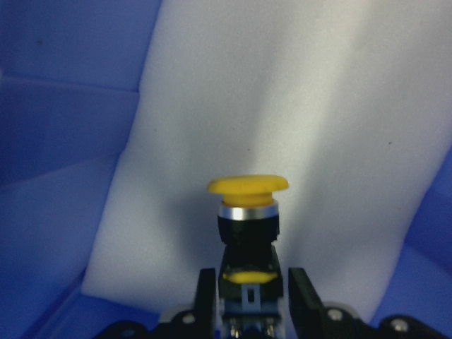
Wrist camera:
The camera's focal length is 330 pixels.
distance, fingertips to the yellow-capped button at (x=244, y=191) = 5 cm
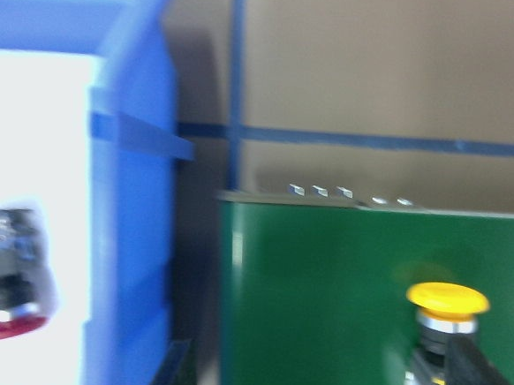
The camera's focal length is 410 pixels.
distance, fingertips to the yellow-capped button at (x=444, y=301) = 10 cm
